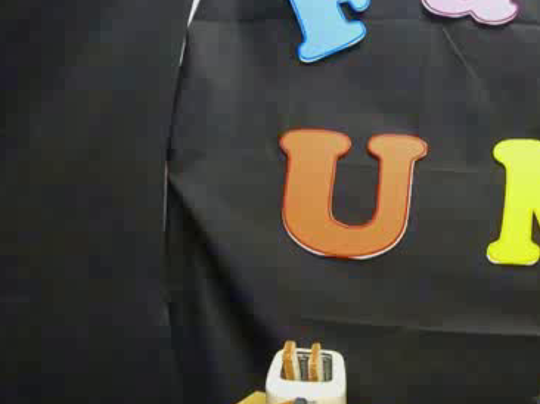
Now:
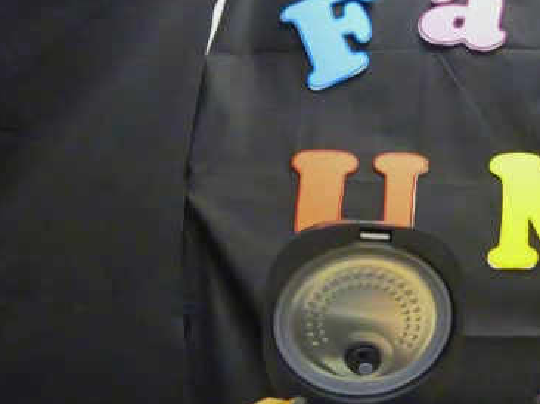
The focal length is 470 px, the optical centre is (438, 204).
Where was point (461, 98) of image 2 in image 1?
[465, 75]
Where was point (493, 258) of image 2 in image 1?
[493, 252]
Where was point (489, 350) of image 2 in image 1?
[486, 349]
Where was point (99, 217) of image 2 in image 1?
[77, 210]
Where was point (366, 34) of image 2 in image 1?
[363, 3]
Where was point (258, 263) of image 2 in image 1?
[246, 253]
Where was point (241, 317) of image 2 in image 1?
[230, 313]
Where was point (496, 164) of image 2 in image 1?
[501, 150]
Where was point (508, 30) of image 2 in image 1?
[520, 3]
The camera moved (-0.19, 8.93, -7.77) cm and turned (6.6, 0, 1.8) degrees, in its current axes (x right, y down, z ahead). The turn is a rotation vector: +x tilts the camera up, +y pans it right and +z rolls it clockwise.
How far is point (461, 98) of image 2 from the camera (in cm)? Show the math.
Match in image 1: (465, 75)
Lens distortion: too large to triangulate
Estimated depth ~ 111.0 cm
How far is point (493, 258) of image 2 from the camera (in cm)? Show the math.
Match in image 1: (493, 252)
Lens distortion: too large to triangulate
Estimated depth ~ 104.6 cm
